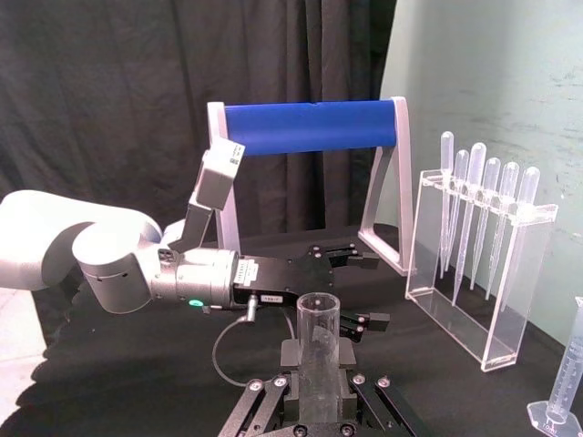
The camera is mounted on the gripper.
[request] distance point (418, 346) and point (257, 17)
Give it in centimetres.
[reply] 95.8 centimetres.
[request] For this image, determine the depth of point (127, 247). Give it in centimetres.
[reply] 33.1 centimetres.
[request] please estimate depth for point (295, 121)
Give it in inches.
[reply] 20.0 inches.
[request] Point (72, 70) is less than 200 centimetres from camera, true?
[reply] Yes.
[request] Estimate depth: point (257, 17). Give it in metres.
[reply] 1.000 metres.
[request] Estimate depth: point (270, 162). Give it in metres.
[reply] 1.075 metres.
